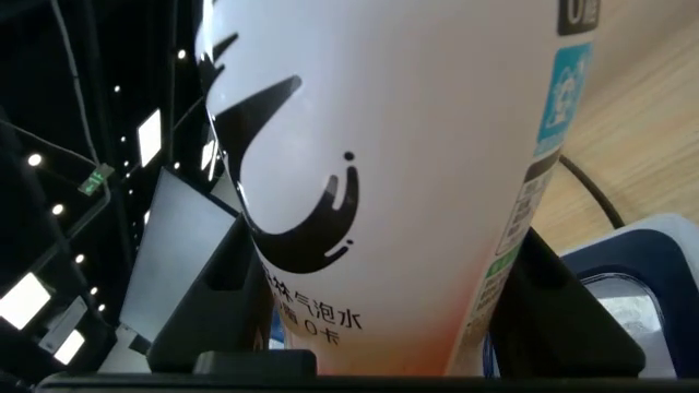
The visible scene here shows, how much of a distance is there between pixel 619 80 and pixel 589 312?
254 mm

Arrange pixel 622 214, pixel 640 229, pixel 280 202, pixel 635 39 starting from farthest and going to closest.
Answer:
pixel 635 39 > pixel 622 214 > pixel 640 229 > pixel 280 202

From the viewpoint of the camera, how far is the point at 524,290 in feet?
0.263

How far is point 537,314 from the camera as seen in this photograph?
0.074 metres

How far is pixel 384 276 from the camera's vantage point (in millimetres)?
65

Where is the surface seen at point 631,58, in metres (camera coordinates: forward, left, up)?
(0.253, -0.200, 0.098)

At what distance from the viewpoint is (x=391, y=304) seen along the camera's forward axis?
0.068m

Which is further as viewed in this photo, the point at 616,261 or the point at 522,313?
the point at 616,261

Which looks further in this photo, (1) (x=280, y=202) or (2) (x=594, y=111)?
(2) (x=594, y=111)

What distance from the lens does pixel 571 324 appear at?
2.81 inches

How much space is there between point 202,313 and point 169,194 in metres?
0.603

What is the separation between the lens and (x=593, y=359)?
6.4 centimetres

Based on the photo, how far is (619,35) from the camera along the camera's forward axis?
0.909 ft

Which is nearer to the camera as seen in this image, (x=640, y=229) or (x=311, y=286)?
(x=311, y=286)

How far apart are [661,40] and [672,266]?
0.700 feet

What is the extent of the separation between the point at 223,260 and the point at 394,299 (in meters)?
0.047

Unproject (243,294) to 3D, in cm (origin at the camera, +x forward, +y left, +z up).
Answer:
(8.2, 2.4, -2.2)

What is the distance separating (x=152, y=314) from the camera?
31.27 inches

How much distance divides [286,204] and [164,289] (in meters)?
0.798

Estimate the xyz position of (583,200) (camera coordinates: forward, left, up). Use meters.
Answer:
(0.237, -0.155, -0.002)

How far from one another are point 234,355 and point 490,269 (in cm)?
5.0

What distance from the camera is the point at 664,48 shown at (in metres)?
0.230

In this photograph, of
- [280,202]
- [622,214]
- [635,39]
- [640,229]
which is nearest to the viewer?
[280,202]
